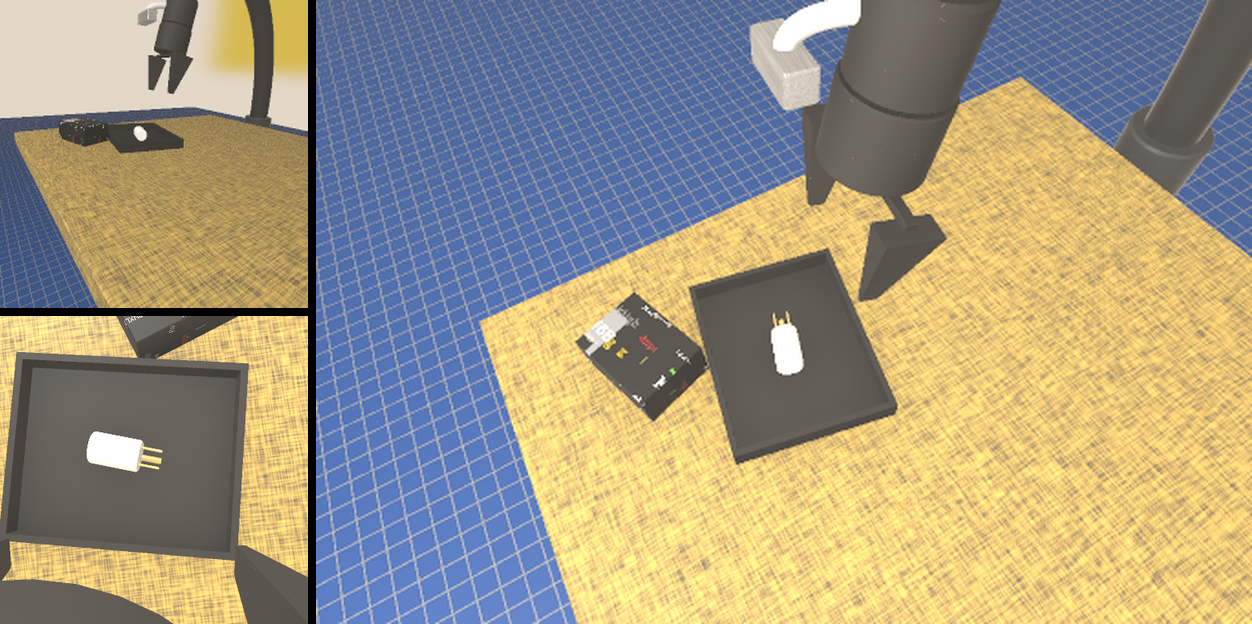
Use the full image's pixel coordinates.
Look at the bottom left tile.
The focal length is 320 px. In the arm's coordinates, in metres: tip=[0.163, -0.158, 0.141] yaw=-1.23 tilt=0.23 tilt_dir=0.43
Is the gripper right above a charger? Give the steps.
Charger: pixel (119, 452)
Spot straight below the gripper: (144, 526)
Gap right in the image ≈ -0.016 m
Gap up in the image ≈ 0.056 m
Image right, in the arm's axes = (cos(yaw), sin(yaw)) = (cos(-1.23), sin(-1.23)) = (0.334, -0.942)
Image up, in the arm's axes = (-sin(yaw), cos(yaw)) = (0.942, 0.334)
Move = gap right * image right + gap up * image up = -0.016 * (0.334, -0.942) + 0.056 * (0.942, 0.334) = (0.047, 0.034) m
New position = tip + move = (0.163, -0.158) + (0.047, 0.034) = (0.210, -0.124) m
Distance to move = sqrt(0.047^2 + 0.034^2) = 0.058 m
Lined up (within 0.02 m)? 0.058 >= 0.02, so no
